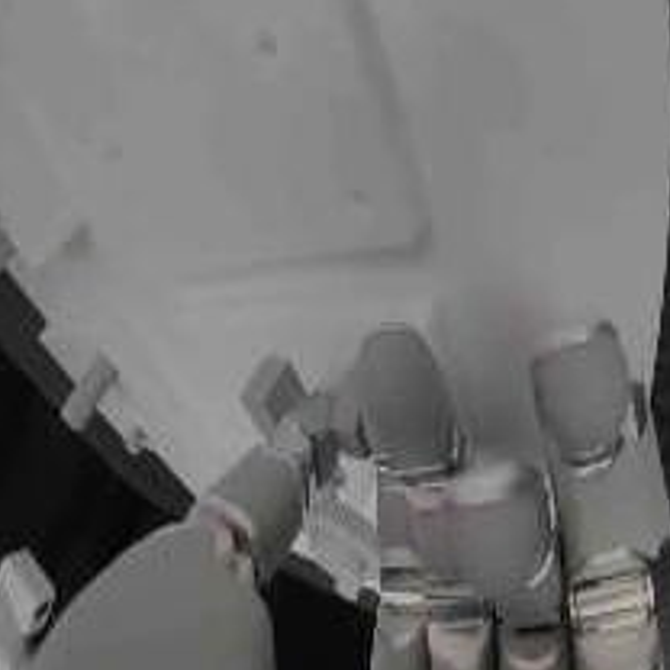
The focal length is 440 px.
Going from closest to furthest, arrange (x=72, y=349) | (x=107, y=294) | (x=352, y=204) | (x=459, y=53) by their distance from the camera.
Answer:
1. (x=459, y=53)
2. (x=352, y=204)
3. (x=107, y=294)
4. (x=72, y=349)

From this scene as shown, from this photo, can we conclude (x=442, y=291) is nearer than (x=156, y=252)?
Yes

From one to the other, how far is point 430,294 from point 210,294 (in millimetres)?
80

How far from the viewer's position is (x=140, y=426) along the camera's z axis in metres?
0.290

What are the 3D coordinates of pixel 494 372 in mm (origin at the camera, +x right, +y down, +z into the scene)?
(39, 6, 105)

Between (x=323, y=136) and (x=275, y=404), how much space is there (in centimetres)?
6.8

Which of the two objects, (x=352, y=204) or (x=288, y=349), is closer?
(x=352, y=204)

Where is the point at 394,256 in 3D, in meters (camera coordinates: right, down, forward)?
(0.013, -0.015, 0.100)

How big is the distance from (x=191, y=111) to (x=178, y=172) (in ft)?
0.062

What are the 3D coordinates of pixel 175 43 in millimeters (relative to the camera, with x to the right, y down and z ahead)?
(-35, -54, 91)

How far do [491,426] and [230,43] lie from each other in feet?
0.320

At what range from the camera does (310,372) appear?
13.8cm

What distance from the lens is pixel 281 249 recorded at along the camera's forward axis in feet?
0.369

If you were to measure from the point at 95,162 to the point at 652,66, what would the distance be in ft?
0.492

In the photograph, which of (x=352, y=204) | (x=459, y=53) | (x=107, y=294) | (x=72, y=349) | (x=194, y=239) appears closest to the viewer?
(x=459, y=53)

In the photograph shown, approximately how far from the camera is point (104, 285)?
0.197m

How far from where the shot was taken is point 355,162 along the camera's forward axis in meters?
0.087

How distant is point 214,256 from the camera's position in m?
0.131

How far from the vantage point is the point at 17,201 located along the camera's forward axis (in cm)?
17.1

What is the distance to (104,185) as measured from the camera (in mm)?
142

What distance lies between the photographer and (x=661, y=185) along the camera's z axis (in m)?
0.061
